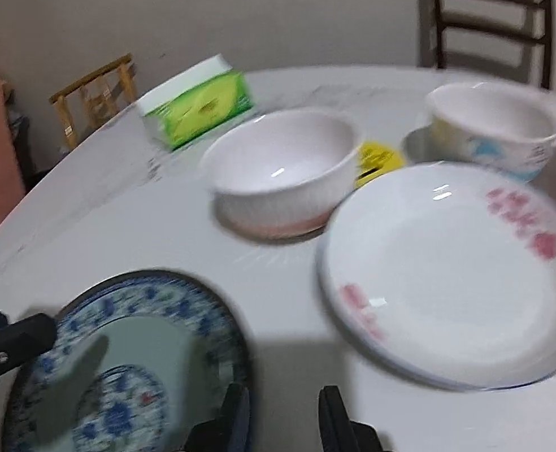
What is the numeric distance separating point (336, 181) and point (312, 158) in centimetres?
8.4

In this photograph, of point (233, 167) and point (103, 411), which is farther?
point (233, 167)

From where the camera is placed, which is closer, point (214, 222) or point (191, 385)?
point (191, 385)

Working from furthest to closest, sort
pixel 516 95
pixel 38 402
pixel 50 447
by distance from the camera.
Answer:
pixel 516 95
pixel 38 402
pixel 50 447

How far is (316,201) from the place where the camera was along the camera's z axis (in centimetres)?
20.9

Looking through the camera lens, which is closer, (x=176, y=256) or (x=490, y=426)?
(x=490, y=426)

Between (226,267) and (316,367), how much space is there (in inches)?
4.12

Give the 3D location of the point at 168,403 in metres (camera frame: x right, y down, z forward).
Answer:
(-0.063, 0.097, 0.170)

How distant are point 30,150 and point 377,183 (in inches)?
107.34

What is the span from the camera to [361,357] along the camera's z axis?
0.17 m

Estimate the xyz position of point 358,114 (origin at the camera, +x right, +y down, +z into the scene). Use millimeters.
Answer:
(94, -136, 394)

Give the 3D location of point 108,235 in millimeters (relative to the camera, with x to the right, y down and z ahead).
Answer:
(-175, 3, 331)

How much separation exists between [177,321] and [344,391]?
0.364 ft

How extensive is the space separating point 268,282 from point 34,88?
2.23 m

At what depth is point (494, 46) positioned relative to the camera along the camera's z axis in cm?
80.9

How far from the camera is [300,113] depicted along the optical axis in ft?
0.90

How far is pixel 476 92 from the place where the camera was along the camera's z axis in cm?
27.3

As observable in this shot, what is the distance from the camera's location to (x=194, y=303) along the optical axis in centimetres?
20.2

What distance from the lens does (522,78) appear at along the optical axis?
822mm

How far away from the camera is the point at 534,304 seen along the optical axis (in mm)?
162

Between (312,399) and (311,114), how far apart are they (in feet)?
0.69

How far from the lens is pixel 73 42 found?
133.6cm

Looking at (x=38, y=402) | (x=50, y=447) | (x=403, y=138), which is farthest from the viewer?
(x=403, y=138)
